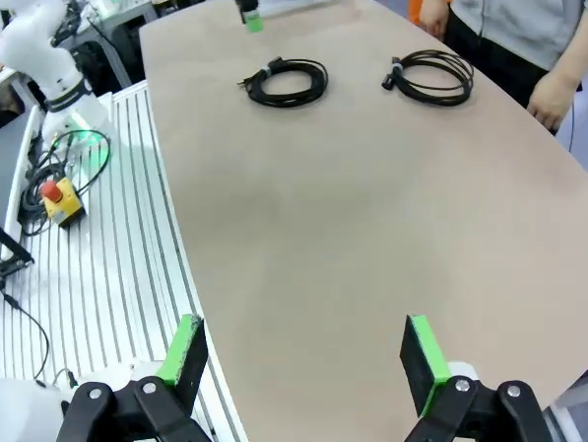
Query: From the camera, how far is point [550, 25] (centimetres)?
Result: 48.5 cm
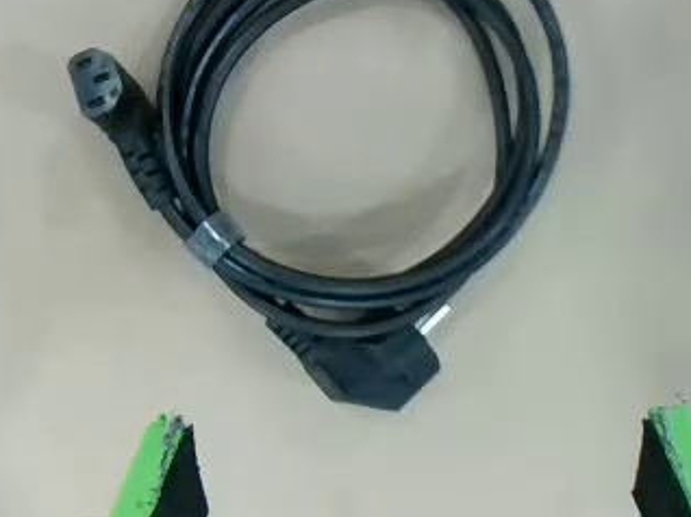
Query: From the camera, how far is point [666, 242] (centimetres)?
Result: 33.4 cm
